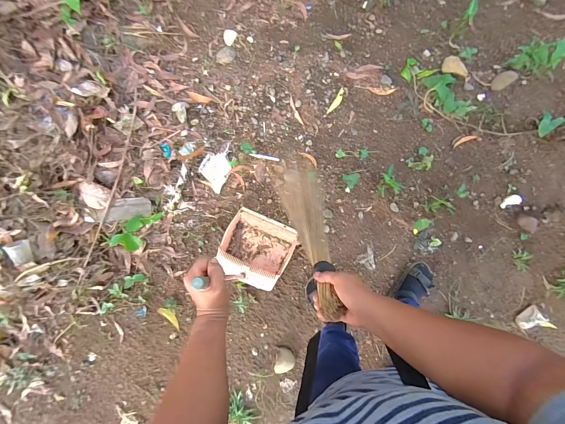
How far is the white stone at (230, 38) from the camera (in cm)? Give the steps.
Edges: (230, 29), (230, 46)
Actual span ~ 7.3 cm
Span in pixels = 46 - 29 = 17 px
Focal length ~ 280 px
Distance = focal length * actual span / span in pixels = 280 * 7.3 / 17 = 120.2 cm
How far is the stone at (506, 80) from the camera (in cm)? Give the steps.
Edges: (490, 88), (516, 72)
Actual span ~ 12.2 cm
Span in pixels = sqrt((516 - 490)**2 + (88 - 72)**2) = 31 px
Distance = focal length * actual span / span in pixels = 280 * 12.2 / 31 = 110.2 cm
